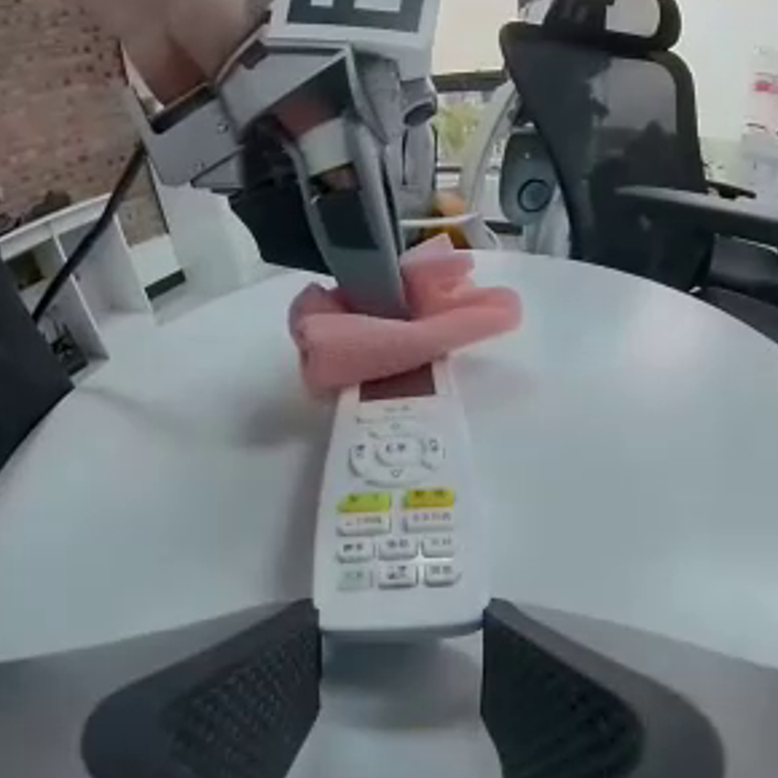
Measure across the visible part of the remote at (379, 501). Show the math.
Physical span ≈ 4.8 cm
Opposite edges: (320, 503), (472, 498)
Apparent span = √((472 − 320)² + (503 − 498)²) = 152 px
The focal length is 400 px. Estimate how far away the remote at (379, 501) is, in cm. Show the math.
Depth = focal length × physical span / apparent span = 400 × 4.8 / 152 = 12.6 cm
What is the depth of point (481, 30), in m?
2.123
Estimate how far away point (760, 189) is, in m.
1.561
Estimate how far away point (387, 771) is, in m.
0.083
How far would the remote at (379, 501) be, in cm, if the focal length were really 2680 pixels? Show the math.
Depth = focal length × physical span / apparent span = 2680 × 4.8 / 152 = 84.6 cm
